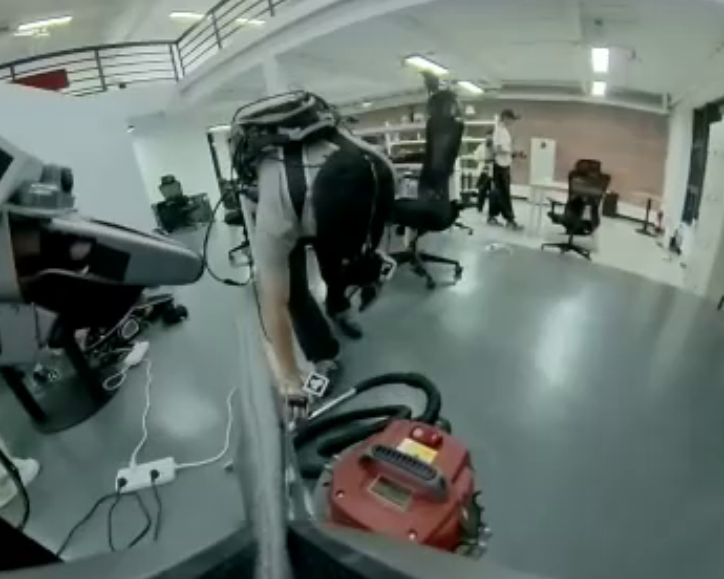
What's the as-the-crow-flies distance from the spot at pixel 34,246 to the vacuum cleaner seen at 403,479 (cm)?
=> Approximately 50.9 cm.
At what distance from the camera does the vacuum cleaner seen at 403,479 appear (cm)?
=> Approximately 43.0 cm.
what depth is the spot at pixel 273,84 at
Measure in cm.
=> Approximately 402.3 cm.
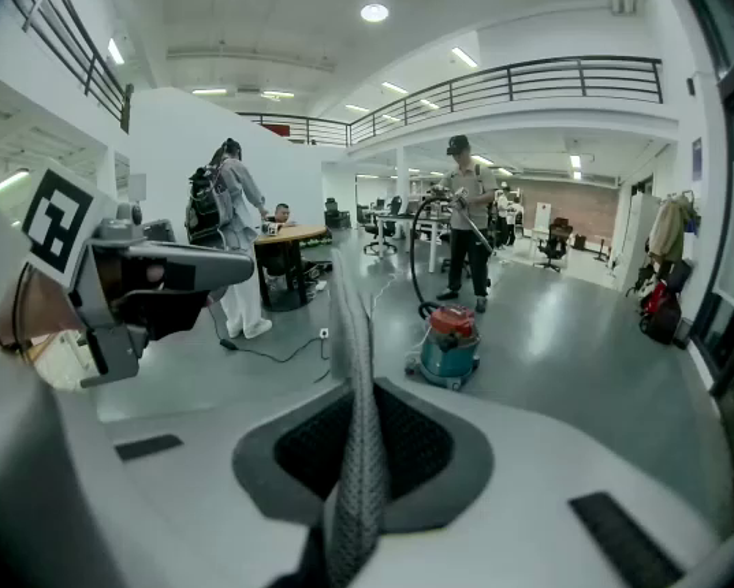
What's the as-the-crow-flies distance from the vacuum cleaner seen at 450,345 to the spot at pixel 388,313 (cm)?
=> Approximately 98.4 cm.
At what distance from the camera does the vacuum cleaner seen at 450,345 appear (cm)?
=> Approximately 100.1 cm.
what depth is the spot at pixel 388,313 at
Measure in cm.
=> Approximately 195.8 cm.
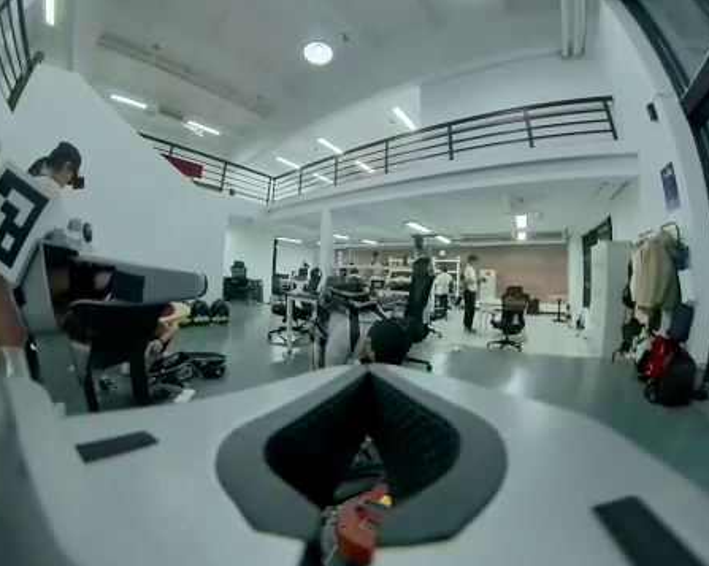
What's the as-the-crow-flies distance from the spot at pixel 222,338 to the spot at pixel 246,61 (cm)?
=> Approximately 633.9 cm.
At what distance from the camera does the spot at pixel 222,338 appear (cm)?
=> Approximately 327.3 cm.
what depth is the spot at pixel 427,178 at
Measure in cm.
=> Approximately 357.4 cm.
